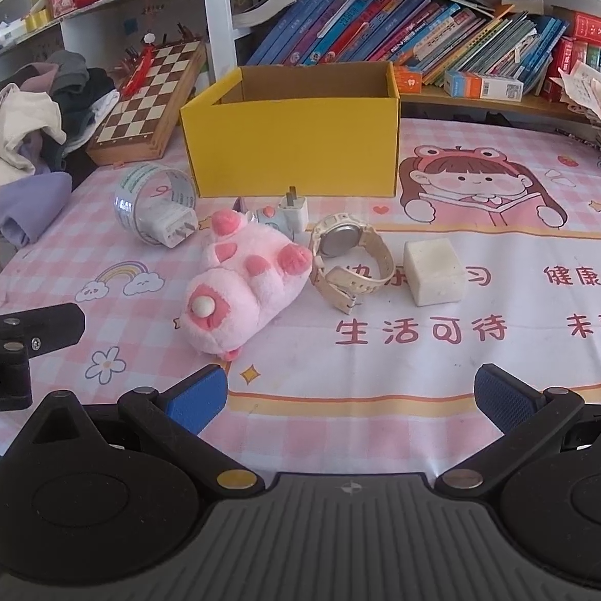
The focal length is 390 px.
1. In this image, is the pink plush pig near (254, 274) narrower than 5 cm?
No
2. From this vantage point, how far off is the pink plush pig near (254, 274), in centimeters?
Somewhere near 25.3 cm.
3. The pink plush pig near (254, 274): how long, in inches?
Around 3.9 in long.
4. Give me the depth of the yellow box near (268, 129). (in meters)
The depth is 0.381 m.
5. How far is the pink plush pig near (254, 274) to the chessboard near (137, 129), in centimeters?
roughly 45.0 cm
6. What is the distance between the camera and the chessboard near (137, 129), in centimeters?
52.0 cm from the camera.
